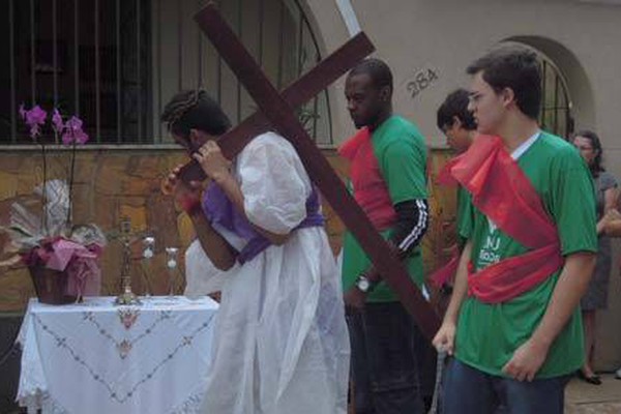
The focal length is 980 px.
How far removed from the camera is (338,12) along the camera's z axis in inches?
252

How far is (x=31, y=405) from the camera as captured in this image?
14.3 ft

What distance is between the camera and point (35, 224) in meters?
4.63

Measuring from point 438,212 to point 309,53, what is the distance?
1471 millimetres

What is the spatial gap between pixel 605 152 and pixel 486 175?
15.4 feet

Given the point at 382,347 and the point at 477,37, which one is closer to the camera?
the point at 382,347

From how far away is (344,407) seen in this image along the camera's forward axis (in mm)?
3197

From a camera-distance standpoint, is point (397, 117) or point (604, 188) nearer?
point (397, 117)

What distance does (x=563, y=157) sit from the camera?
2.61 metres

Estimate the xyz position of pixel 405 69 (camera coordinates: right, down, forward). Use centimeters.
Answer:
(64, -92, 657)

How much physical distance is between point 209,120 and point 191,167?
253 millimetres

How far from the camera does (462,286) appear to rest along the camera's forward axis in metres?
2.95

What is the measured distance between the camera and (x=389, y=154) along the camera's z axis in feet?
12.1

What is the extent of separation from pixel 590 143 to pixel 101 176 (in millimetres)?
3198

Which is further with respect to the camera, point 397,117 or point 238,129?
point 397,117

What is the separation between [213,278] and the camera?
3.34 m

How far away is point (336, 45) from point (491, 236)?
384 centimetres

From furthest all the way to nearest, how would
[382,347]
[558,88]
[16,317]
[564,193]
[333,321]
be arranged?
[558,88] → [16,317] → [382,347] → [333,321] → [564,193]

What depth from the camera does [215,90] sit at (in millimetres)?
7543

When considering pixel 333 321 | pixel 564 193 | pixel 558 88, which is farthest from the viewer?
pixel 558 88

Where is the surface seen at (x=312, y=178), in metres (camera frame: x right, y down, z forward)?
(0.00, -0.09, 3.06)

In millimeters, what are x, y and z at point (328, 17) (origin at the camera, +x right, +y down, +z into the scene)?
(118, -1240, 6383)

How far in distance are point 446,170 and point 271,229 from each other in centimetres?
74
